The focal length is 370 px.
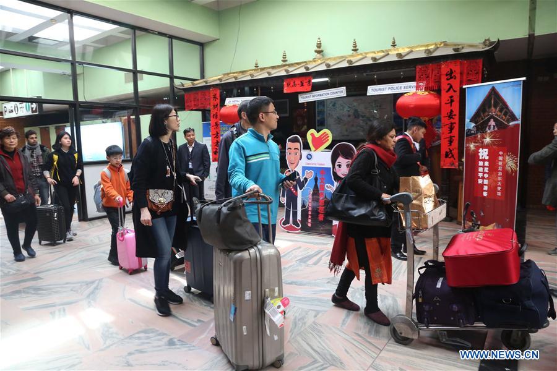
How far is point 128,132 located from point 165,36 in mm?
2327

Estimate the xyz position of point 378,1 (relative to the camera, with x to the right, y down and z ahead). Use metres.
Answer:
(1.74, -3.21, 6.41)

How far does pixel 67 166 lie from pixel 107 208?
5.39 feet

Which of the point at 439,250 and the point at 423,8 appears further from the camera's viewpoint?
the point at 423,8

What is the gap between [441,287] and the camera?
2.19m

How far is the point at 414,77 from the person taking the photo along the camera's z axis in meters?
6.54

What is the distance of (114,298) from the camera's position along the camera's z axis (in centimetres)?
316

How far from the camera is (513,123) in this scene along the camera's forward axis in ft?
12.7

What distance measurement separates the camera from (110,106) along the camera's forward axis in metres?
6.91

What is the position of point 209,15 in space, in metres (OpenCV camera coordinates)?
(-1.58, -3.88, 8.40)

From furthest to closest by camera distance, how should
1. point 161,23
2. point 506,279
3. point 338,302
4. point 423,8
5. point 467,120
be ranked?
point 161,23 > point 423,8 > point 467,120 > point 338,302 > point 506,279

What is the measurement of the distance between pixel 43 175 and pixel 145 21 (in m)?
3.53

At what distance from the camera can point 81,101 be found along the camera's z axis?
255 inches

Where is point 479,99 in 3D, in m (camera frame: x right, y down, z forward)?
(2.28, -0.98, 4.16)

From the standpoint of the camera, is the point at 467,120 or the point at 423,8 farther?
the point at 423,8

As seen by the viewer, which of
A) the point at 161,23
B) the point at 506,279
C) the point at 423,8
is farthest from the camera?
the point at 161,23

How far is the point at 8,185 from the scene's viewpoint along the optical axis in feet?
13.4

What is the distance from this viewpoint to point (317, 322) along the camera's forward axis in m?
2.65

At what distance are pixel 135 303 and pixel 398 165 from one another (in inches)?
112

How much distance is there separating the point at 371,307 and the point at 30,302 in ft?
9.27

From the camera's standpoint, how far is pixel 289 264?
3967 mm

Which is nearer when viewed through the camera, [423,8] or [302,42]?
[423,8]

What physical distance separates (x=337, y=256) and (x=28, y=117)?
5.99 m
